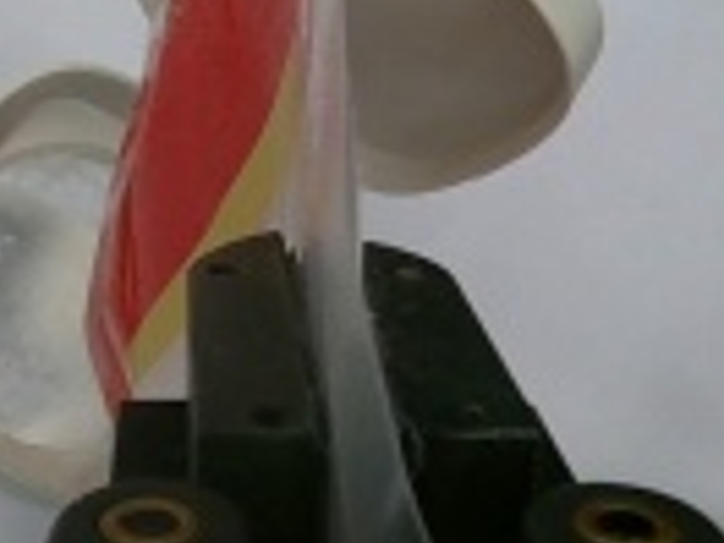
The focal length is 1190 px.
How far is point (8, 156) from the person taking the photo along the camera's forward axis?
0.747 feet

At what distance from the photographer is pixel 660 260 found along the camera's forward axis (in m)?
0.398

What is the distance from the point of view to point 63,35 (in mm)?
323

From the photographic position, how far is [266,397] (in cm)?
8.8

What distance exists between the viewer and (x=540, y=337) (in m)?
0.375

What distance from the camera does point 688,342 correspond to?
399mm

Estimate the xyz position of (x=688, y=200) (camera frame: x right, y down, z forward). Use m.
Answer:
(0.103, -0.023, 0.406)

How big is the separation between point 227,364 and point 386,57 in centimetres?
11.4

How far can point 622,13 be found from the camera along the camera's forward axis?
0.404 metres

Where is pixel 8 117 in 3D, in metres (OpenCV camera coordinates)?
(-0.066, -0.029, 0.218)

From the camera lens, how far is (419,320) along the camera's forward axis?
4.08 inches

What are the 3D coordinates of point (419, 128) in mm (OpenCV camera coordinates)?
(9, -24, 207)

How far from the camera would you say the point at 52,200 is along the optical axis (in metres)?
0.314
